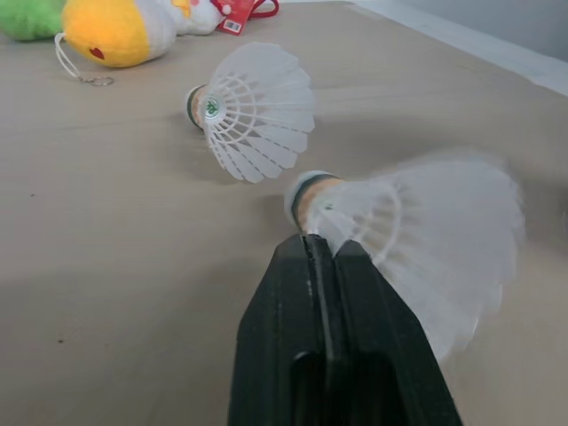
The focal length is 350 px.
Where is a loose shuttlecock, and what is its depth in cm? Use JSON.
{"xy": [256, 111], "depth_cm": 17.6}
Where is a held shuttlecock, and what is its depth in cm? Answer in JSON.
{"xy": [417, 240], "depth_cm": 11.5}
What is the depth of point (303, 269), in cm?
7.2
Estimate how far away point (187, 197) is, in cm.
16.2
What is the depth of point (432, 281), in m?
0.109
